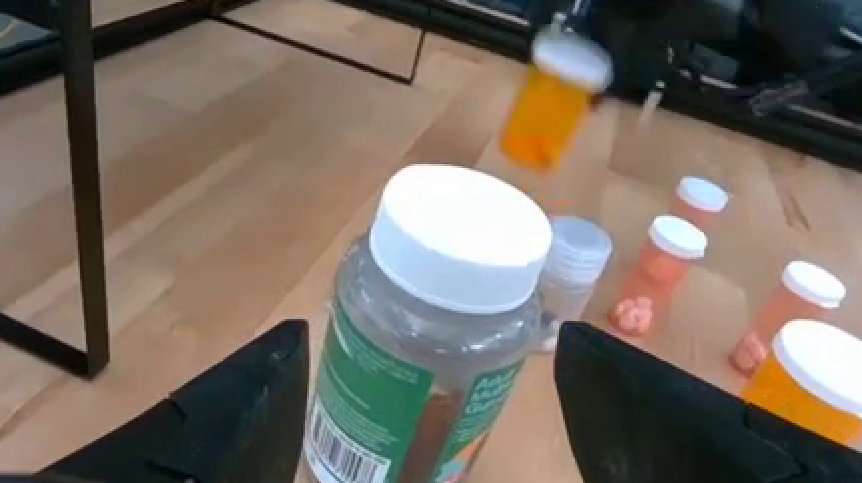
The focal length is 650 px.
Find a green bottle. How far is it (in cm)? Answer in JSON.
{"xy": [425, 351], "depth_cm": 17.9}
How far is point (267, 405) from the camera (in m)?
0.08
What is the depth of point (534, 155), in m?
0.38
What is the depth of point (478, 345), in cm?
18.0
